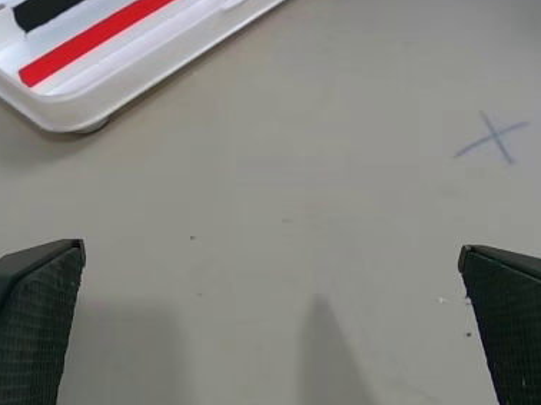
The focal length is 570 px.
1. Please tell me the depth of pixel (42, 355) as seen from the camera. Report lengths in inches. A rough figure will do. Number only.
3
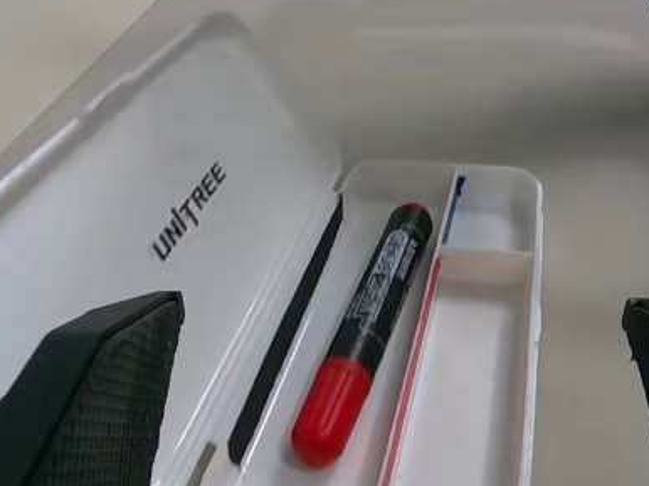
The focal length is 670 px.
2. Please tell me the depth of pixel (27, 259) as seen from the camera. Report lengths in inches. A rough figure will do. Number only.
7
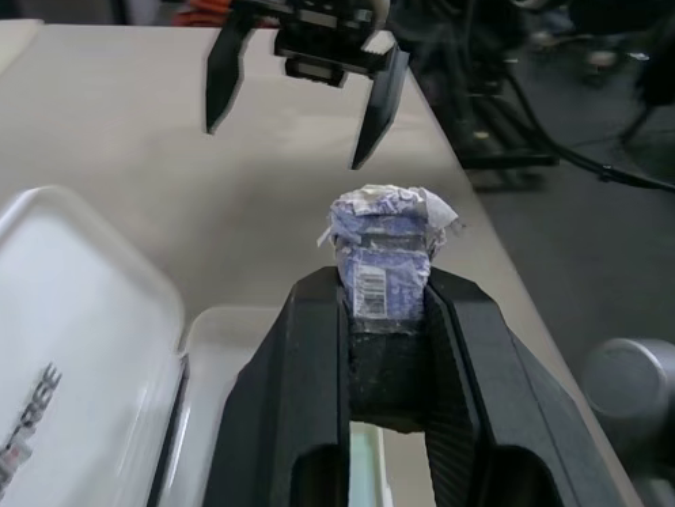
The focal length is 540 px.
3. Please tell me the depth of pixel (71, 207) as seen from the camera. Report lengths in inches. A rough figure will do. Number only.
8
